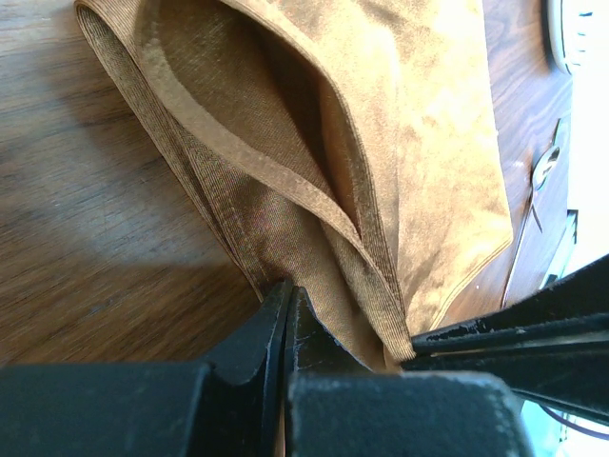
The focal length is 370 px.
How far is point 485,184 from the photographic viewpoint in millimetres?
280

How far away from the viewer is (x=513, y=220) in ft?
1.319

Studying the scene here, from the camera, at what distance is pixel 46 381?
1.29 inches

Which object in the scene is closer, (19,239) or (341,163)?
(19,239)

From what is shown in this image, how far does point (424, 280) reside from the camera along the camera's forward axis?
23.2 cm

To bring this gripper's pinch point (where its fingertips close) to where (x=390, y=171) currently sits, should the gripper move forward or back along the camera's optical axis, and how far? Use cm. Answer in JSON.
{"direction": "forward", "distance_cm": 4.2}

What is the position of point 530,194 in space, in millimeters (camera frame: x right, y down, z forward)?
(265, -44, 443)

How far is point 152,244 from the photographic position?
0.113m

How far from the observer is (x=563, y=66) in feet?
1.515

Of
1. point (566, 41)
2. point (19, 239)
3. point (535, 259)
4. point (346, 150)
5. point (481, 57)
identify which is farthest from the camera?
point (535, 259)

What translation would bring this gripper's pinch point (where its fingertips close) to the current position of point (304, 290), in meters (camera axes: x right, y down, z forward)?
(0.006, -0.003, -0.013)

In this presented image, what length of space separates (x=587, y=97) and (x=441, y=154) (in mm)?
548

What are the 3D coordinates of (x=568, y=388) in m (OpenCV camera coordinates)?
(0.057, 0.035, 0.081)

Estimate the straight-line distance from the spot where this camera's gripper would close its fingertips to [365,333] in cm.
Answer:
6.2

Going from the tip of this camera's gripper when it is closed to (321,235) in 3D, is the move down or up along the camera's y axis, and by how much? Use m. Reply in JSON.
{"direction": "up", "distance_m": 0.023}

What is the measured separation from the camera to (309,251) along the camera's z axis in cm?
15.6

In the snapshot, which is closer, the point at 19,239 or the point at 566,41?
the point at 19,239

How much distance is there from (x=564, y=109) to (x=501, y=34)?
1.039 ft

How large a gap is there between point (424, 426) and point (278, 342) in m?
0.068

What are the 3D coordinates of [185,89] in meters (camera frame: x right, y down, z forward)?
(-0.036, -0.041, 0.107)

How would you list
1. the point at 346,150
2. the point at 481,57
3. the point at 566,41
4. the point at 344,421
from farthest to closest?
1. the point at 566,41
2. the point at 481,57
3. the point at 346,150
4. the point at 344,421

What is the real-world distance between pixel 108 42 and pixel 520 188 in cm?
42.1

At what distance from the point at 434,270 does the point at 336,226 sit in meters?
0.150

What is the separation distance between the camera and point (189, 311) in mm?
124

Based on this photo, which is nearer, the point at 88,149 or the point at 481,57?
the point at 88,149

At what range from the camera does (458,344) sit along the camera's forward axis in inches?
4.11
